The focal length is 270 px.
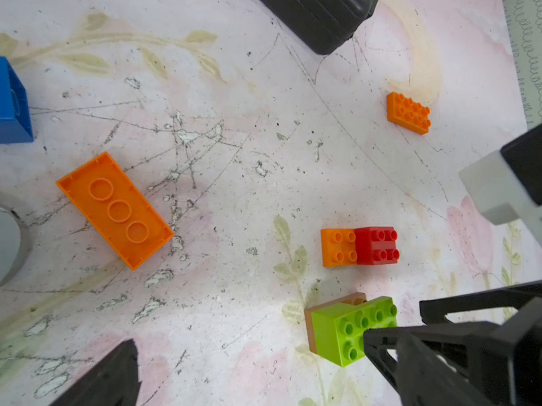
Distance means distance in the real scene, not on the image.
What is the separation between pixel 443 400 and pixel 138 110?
0.701 feet

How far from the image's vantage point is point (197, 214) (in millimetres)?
197

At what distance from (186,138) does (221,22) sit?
10.7 cm

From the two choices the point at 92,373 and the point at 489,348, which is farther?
the point at 489,348

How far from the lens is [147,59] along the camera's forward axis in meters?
0.198

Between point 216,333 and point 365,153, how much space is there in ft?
0.729

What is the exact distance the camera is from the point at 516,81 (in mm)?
525

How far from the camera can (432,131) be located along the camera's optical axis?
359 millimetres

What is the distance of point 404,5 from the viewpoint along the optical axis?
14.89 inches

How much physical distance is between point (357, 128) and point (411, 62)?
15.7 centimetres

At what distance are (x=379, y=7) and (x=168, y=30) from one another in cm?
28.2

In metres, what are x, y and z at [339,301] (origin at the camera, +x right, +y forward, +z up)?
(0.061, 0.237, -0.081)

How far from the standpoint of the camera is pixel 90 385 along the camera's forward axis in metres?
0.072

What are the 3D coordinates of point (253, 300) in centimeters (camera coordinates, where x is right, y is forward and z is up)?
(-1.4, 20.7, -7.0)

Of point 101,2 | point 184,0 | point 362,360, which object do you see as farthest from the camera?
point 362,360

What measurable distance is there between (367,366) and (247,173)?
0.198 m

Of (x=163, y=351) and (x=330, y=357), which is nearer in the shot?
(x=163, y=351)

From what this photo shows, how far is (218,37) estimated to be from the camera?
0.230m

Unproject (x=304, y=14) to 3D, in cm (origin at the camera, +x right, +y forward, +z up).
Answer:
(3.1, 24.7, 16.3)

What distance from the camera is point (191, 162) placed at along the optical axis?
201 mm

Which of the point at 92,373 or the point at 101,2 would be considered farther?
the point at 101,2

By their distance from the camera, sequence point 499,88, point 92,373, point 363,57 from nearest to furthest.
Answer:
point 92,373
point 363,57
point 499,88

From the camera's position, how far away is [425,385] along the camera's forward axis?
8.1cm
